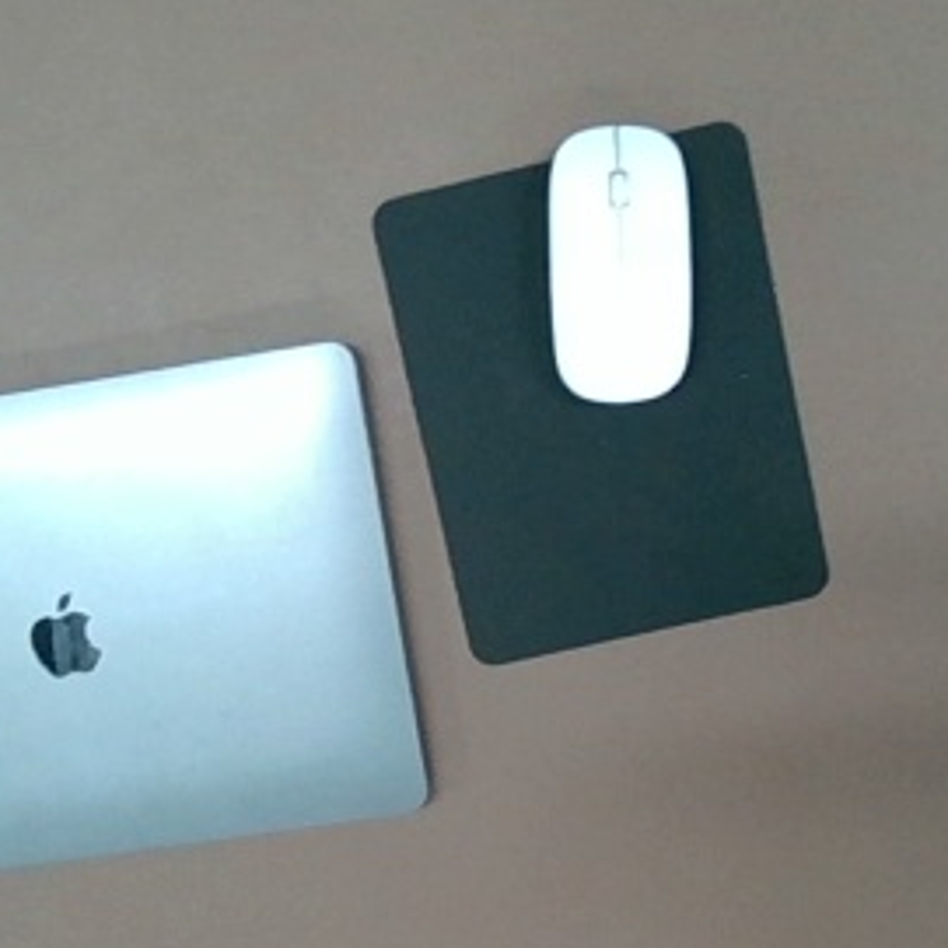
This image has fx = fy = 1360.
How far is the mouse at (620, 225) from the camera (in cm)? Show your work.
Real size ≈ 11.2 cm
Endpoints: (620, 127), (620, 404)
Size in pixels = 404 - 127 = 277 px
Distance = focal length × real size / size in pixels = 1360 × 11.2 / 277 = 55.0 cm
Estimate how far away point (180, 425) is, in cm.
59.4
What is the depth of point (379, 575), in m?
0.60
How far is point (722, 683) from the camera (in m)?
0.62
